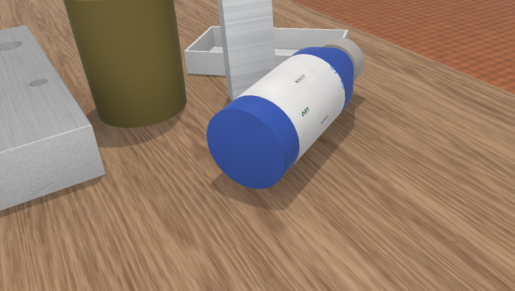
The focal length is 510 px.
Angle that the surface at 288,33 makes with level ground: 90°
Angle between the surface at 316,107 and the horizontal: 66°
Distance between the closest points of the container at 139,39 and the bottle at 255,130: 6 cm
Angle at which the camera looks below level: 32°
